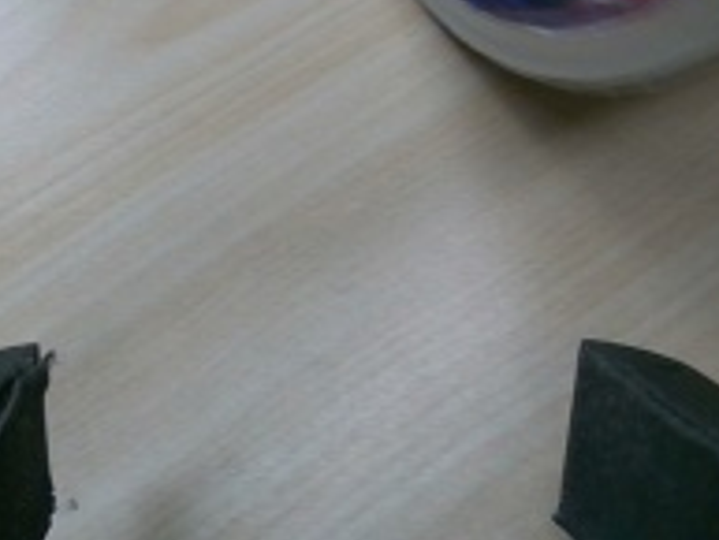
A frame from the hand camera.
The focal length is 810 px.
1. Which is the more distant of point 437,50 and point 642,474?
Looks like point 437,50.
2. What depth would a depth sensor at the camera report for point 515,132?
Point 515,132 sits about 147 mm away.
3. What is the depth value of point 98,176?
Point 98,176 sits about 147 mm away.
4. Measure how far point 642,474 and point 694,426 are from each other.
I get 9 mm.
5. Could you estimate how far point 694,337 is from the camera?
Estimated at 126 mm.
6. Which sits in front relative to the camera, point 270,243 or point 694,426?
It's point 694,426.
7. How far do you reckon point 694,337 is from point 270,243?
~67 mm
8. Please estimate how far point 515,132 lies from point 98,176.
I'd say 75 mm.
